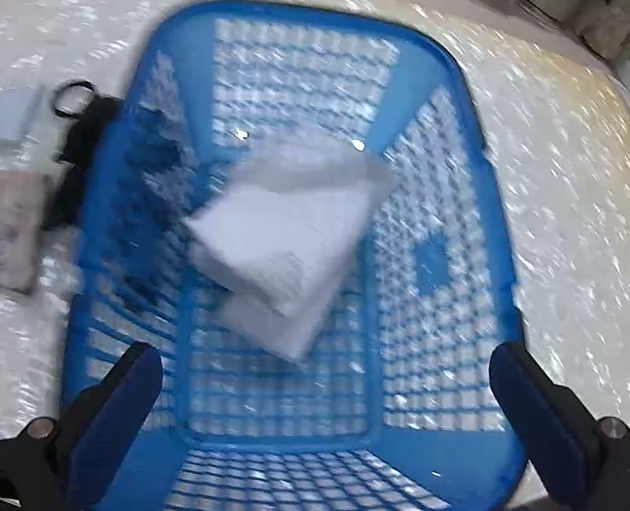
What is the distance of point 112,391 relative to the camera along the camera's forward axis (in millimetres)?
78

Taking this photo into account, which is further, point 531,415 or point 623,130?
point 623,130

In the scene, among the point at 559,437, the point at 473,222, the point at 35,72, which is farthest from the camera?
the point at 35,72

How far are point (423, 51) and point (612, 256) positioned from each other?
0.328 m

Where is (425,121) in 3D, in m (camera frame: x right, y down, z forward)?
(0.060, -0.072, 0.198)

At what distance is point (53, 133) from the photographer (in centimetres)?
26.1

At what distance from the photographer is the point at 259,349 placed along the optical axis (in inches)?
9.38

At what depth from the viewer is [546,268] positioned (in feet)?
1.006

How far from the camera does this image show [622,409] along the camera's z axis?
0.890 ft

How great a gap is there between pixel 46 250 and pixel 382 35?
25.6cm

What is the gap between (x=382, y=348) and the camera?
0.247m

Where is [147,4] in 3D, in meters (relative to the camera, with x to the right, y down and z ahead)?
(-0.186, -0.269, 0.333)

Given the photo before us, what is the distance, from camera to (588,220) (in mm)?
341

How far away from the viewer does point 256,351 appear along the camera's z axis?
0.779ft

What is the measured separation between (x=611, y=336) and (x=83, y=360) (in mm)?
416

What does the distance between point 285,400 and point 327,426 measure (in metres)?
0.031

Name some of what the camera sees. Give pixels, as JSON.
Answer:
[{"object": "folded white towel", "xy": [287, 238]}]

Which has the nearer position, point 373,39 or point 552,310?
point 373,39
